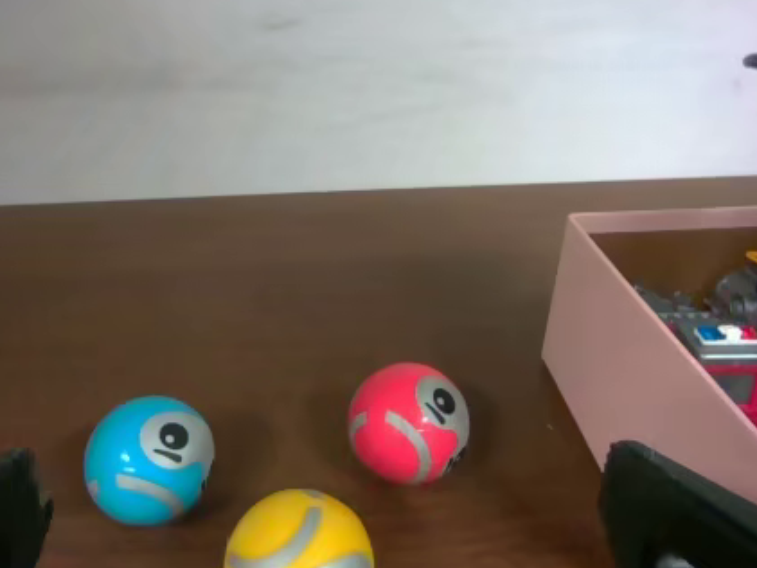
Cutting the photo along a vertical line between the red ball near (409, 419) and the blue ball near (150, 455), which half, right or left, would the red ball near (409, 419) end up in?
Right.
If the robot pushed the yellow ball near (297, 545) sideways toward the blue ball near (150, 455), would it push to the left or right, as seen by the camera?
Left.
